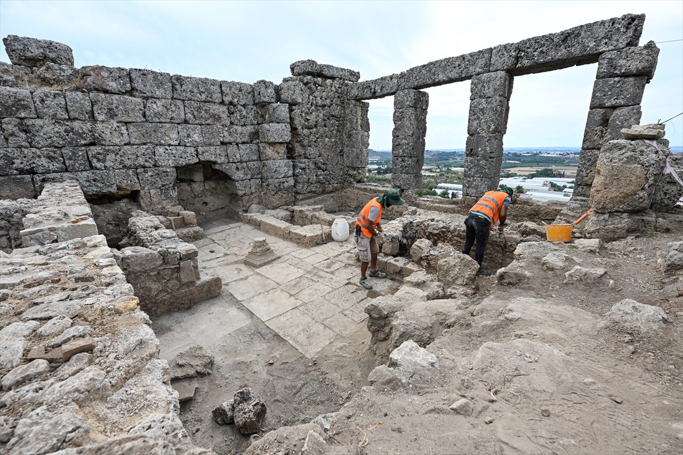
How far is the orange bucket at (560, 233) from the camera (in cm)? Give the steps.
Edge pixels: (545, 233), (571, 233)
Real size: about 37.1 cm
Apparent size = 571 - 545 = 26 px
Focal length: about 300 px
Depth = focal length * real size / apparent size = 300 * 37.1 / 26 = 428.1 cm
